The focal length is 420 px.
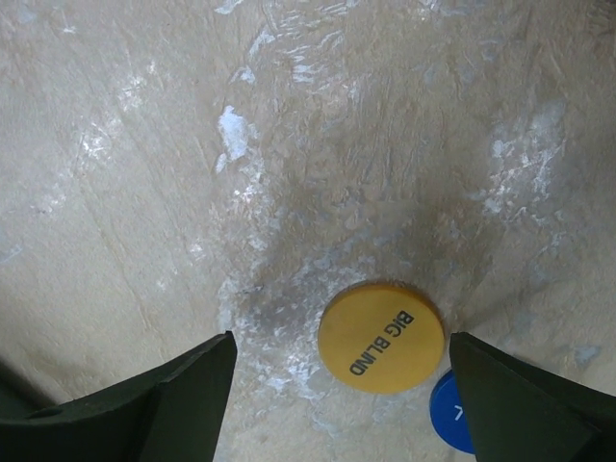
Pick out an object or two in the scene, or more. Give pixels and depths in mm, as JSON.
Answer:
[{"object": "yellow disc", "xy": [381, 337], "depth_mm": 154}, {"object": "blue disc", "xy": [448, 415], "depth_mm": 162}]

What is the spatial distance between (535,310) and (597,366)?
3.6 centimetres

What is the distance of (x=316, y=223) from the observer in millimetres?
145

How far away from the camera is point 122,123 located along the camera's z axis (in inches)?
5.64

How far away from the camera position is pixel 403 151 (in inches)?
5.15

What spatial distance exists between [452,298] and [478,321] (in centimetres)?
1.4

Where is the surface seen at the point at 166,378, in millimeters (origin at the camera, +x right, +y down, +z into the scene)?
(-32, 33, 97)

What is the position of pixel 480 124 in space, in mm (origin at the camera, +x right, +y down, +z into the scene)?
(53, -33, 124)

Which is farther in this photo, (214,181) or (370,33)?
(214,181)

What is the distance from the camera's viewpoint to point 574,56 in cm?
11.2

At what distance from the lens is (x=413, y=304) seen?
147 mm

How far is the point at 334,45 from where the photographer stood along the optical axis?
12.3 centimetres

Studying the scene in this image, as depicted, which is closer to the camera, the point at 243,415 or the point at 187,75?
the point at 187,75

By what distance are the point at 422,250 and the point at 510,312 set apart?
41mm

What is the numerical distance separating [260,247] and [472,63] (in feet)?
0.30

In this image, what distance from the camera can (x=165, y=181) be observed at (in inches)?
5.85

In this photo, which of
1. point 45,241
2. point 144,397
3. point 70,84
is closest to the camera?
point 144,397

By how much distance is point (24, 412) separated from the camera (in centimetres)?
18.8
